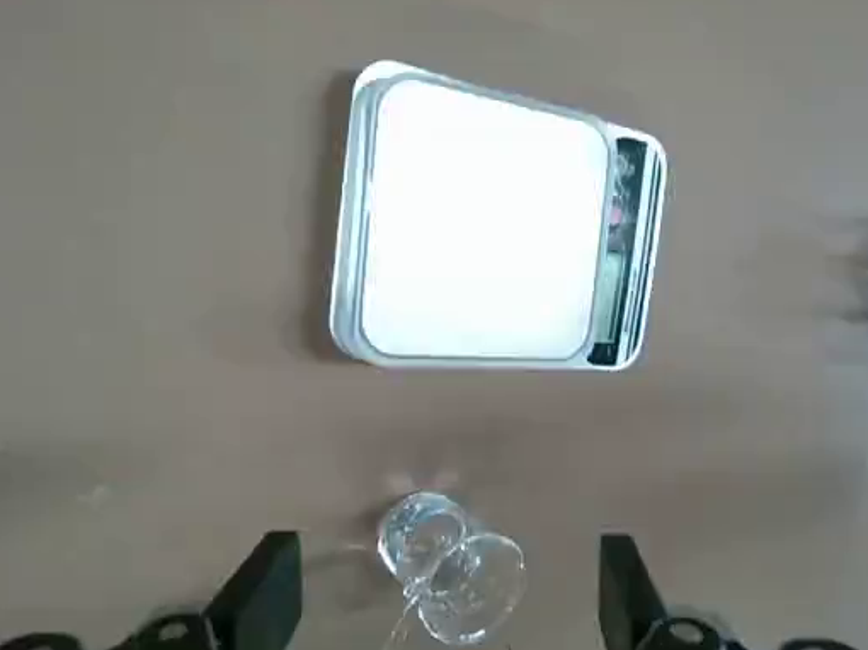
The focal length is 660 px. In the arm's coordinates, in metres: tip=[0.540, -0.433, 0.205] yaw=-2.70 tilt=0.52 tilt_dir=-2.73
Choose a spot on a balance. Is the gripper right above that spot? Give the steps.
Balance: at (485, 222)
Where the gripper would land: (273, 390)
Error right in the picture ≈ 0.103 m
Error up in the picture ≈ 0.085 m
Picture right, in the arm's axes = (cos(yaw), sin(yaw)) = (cos(-2.70), sin(-2.70)) = (-0.904, -0.427)
Picture up, in the arm's axes = (-sin(yaw), cos(yaw)) = (0.427, -0.904)
Move = error right * picture right + error up * picture up = 0.103 * (-0.904, -0.427) + 0.085 * (0.427, -0.904) = (-0.057, -0.121) m
New position = tip + move = (0.540, -0.433) + (-0.057, -0.121) = (0.483, -0.554) m
Distance to move = sqrt((-0.057)^2 + (-0.121)^2) = 0.134 m
Lined up (within 0.02 m)? 0.134 >= 0.02, so no
